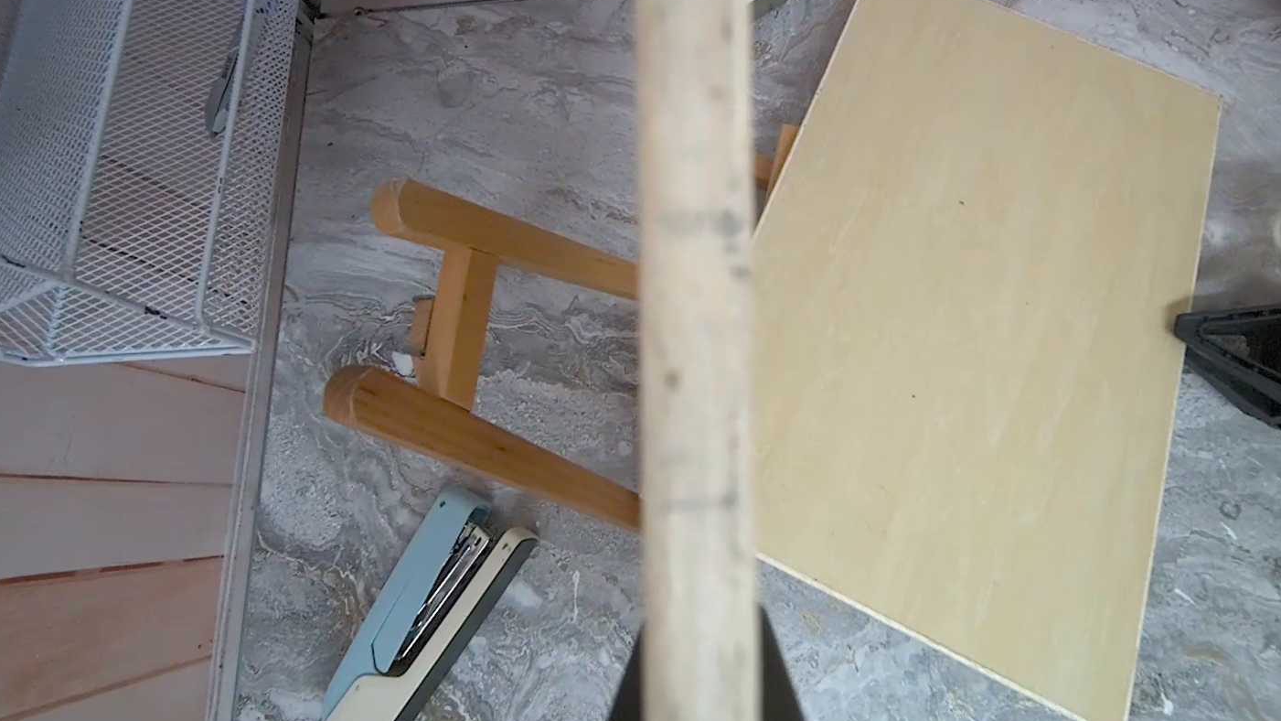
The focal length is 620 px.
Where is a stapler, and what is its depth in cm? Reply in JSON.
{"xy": [454, 571], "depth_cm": 39.4}
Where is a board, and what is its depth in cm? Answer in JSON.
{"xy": [978, 231], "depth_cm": 42.0}
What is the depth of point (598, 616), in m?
0.414
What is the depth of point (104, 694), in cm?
36.1
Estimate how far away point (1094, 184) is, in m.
0.436
